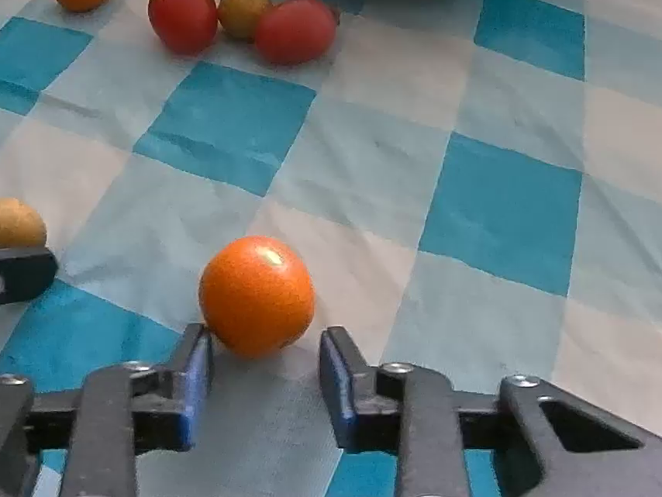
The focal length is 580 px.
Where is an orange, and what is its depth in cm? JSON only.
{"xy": [257, 295], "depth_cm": 13.6}
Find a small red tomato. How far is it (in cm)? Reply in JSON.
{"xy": [180, 5], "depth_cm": 23.7}
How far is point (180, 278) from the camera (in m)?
0.19
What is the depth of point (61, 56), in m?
0.25
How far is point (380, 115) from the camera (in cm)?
22.4
